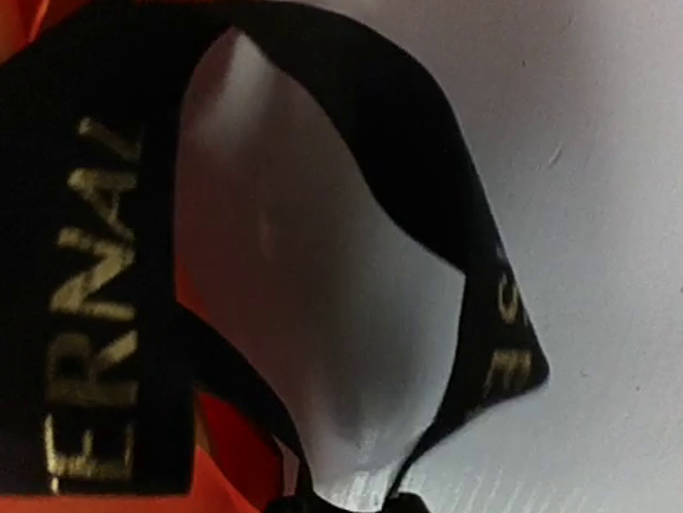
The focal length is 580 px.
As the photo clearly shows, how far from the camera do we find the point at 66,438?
2.67 inches

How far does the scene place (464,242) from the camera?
123mm

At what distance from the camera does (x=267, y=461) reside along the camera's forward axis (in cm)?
12.3

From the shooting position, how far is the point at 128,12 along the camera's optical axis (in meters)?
0.076

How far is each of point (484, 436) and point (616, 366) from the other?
0.036 metres

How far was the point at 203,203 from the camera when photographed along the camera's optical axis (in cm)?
13.7

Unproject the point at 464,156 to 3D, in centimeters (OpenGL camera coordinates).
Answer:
(2.7, 2.2, -12.3)

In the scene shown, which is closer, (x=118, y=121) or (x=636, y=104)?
(x=118, y=121)

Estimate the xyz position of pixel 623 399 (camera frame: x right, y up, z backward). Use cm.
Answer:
(6.8, -3.5, -12.5)

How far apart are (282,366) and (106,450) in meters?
0.070

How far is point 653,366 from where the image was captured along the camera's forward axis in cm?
12.3

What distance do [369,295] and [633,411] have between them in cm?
7.1

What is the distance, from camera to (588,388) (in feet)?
0.414

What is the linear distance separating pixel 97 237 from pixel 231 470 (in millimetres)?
66

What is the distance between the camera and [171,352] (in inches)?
3.00

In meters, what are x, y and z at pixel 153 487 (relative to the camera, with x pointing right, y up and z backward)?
(-0.026, -0.032, -0.073)

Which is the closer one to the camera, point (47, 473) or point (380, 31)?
point (47, 473)

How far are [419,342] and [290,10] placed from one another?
8.2cm

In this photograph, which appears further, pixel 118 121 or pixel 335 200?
pixel 335 200

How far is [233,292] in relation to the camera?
0.138 m

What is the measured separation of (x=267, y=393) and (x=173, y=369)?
0.063 m
